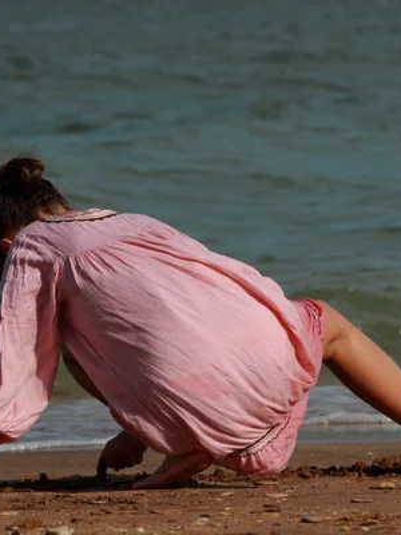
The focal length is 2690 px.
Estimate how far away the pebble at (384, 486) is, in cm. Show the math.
Endpoints: (370, 486), (395, 486)
Real span ≈ 6.1 cm
Span in pixels = 395 − 370 = 25 px
Depth = focal length × real span / span in pixels = 2690 × 6.1 / 25 = 656.4 cm
